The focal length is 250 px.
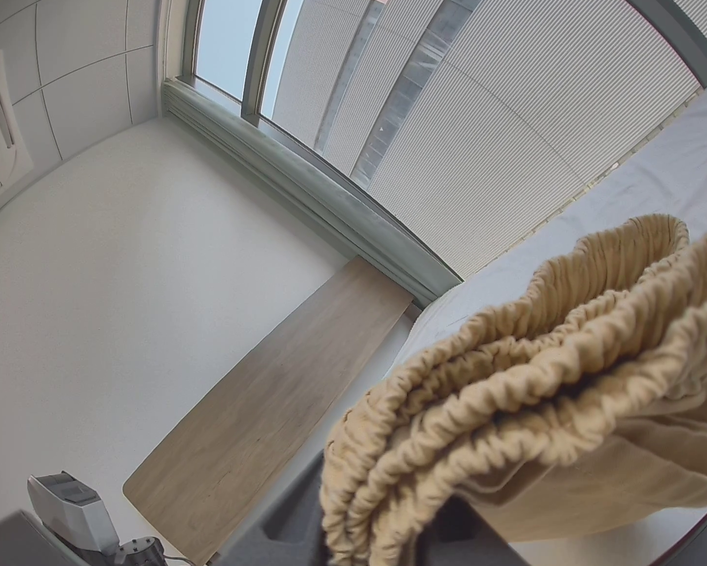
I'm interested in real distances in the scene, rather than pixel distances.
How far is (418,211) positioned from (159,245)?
4.319 feet

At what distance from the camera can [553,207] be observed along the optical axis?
778 millimetres

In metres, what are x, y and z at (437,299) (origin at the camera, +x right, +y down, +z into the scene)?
(0.425, 0.080, 1.234)

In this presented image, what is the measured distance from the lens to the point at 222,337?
993 mm

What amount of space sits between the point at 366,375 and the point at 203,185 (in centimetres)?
145.5

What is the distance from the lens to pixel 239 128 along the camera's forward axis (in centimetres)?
130.4

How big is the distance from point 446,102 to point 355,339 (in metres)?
1.06

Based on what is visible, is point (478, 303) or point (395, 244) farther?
point (395, 244)

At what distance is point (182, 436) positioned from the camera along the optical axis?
695mm

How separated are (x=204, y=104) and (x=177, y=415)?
1.77m

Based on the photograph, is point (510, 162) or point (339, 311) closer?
point (510, 162)

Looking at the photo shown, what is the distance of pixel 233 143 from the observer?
137.1 cm

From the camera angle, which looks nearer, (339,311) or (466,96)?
(466,96)

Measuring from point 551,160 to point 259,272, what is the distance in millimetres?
1330

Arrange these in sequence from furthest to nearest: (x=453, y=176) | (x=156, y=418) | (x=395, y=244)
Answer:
1. (x=395, y=244)
2. (x=453, y=176)
3. (x=156, y=418)

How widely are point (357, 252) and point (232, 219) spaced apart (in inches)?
28.37

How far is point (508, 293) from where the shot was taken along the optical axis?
622mm

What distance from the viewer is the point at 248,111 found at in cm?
142.0

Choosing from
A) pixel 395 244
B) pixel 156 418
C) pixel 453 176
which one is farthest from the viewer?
pixel 395 244

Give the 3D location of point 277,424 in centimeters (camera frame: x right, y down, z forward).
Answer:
(-28.8, 50.9, 82.2)

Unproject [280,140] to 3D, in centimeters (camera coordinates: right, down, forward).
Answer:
(-43.2, -83.8, 138.0)

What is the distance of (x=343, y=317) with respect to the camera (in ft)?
3.80

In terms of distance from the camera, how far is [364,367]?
1.09 meters
